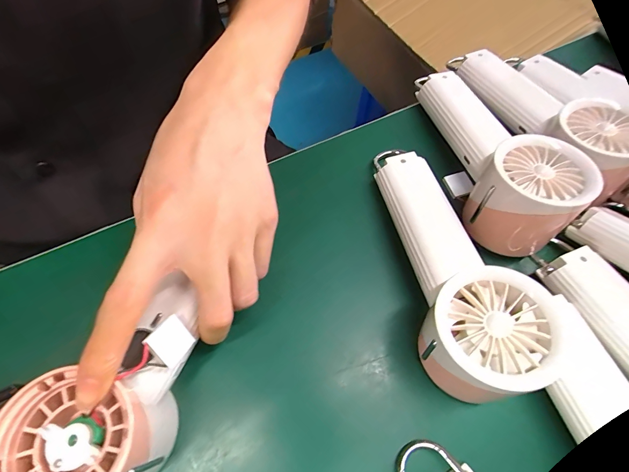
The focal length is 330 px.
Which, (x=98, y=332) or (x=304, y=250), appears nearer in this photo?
(x=98, y=332)

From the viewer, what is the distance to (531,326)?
0.169 metres

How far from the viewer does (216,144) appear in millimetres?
184

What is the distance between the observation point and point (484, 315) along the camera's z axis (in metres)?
0.172

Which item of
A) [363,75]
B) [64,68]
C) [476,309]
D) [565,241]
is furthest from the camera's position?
[363,75]

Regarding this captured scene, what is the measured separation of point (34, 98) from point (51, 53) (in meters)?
0.032

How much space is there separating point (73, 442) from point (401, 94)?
0.858 metres

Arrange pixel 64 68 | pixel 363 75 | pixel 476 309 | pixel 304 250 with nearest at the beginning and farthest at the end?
pixel 476 309, pixel 64 68, pixel 304 250, pixel 363 75

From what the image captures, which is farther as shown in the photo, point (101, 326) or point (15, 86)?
point (15, 86)

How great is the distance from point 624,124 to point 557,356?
19.2cm

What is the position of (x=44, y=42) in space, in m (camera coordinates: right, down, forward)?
(-0.148, -0.106, 0.180)

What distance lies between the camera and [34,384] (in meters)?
0.154

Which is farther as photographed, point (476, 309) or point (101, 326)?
point (476, 309)

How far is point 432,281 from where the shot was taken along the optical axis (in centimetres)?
20.3

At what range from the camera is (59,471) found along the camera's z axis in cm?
14.7

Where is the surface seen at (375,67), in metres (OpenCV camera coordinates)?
(0.163, -0.447, 0.873)

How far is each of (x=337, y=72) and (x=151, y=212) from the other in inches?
41.99

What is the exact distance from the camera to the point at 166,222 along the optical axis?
0.159m

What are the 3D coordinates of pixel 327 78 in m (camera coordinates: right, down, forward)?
(0.045, -0.541, 1.125)

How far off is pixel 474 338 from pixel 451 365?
0.74 inches

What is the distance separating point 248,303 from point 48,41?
0.597ft

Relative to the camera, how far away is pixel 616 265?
8.74 inches

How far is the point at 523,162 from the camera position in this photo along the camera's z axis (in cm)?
22.1
